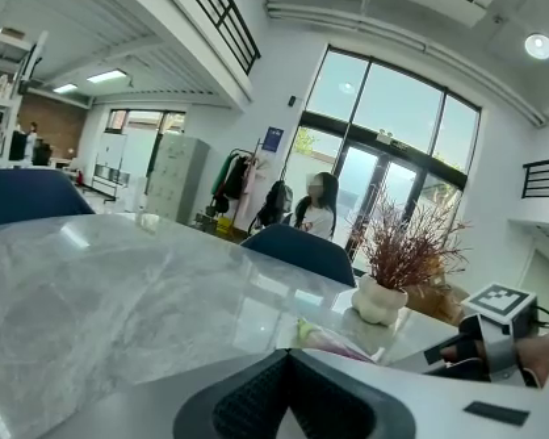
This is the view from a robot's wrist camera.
Input: What's the z-distance of the plate at 290,334 from the camera, in meters? Leave out the unit.
Output: 0.24
Input: Pick the nearer of the spot at pixel 418,304 and the spot at pixel 156,139.
Output: spot at pixel 418,304
Input: Quick one: depth of the spot at pixel 254,82, in meters? Leave out the unit.
Output: 3.54
Input: Is the gap between the camera and the spot at pixel 150,377 smaller than 0.062 metres? Write 1 for yes and 0 for no.
Output: 0
Input: How long would a straight line from the plate at 290,334 to the spot at pixel 418,304 be, in meters? Leave out the unit.
Output: 3.26
